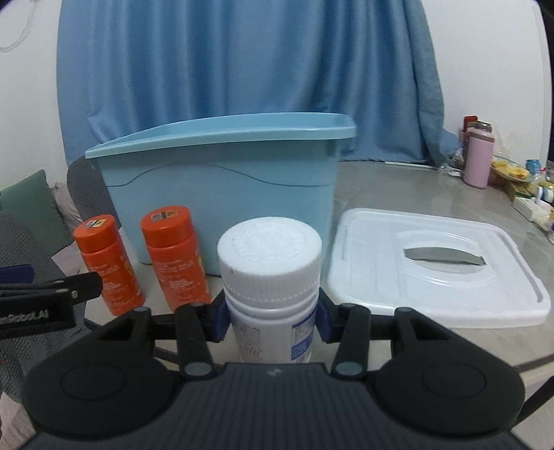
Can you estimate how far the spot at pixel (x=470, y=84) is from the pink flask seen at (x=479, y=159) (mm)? 366 millimeters
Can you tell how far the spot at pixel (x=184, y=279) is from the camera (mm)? 233 millimeters
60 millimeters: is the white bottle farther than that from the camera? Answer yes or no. yes
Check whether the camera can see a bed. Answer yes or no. no
